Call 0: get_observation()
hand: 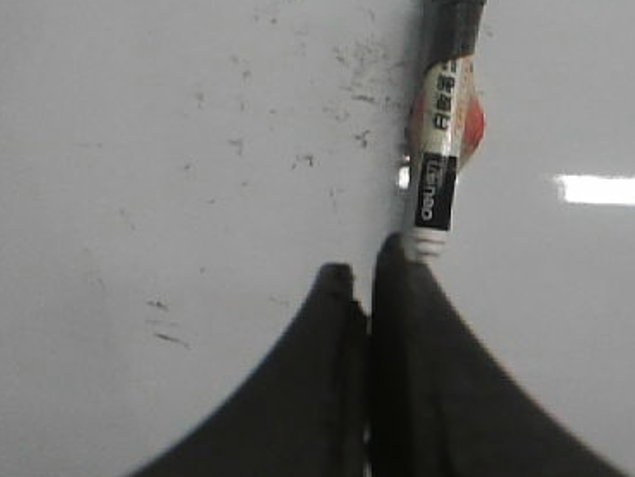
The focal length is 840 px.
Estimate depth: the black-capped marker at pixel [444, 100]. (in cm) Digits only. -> 31.2
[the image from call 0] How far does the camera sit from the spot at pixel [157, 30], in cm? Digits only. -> 33.7
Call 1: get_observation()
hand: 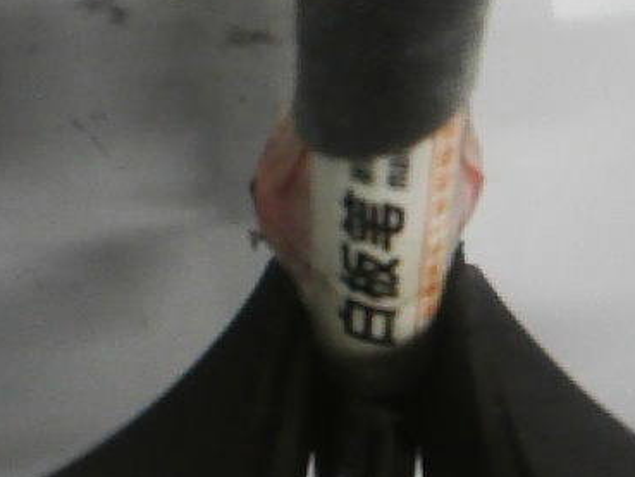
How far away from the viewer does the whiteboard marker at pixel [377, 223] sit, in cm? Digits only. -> 8.5
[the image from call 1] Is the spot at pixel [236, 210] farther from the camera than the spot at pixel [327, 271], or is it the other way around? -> spot at pixel [236, 210]
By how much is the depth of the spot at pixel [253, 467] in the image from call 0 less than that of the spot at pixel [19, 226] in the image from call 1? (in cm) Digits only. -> 8.5
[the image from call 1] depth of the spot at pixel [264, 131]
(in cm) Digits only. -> 14.1
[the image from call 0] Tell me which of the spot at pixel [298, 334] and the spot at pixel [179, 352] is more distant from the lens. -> spot at pixel [179, 352]
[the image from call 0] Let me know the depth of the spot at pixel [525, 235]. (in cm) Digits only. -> 34.0
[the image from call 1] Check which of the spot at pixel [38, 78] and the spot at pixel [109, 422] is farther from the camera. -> spot at pixel [109, 422]
